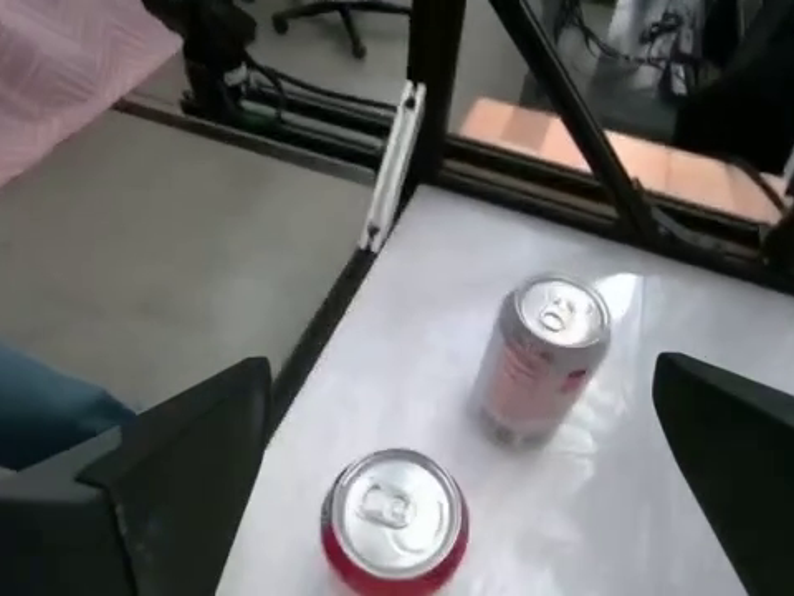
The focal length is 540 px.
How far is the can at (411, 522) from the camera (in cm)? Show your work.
Physical size: about 6.3 cm
Endpoints: (321, 522), (468, 522)
Apparent size = 468 - 321 = 147 px
Depth = focal length * physical size / apparent size = 540 * 6.3 / 147 = 23.1 cm
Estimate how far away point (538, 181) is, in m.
0.552
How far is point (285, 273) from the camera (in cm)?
147.4
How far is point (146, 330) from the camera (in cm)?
132.7
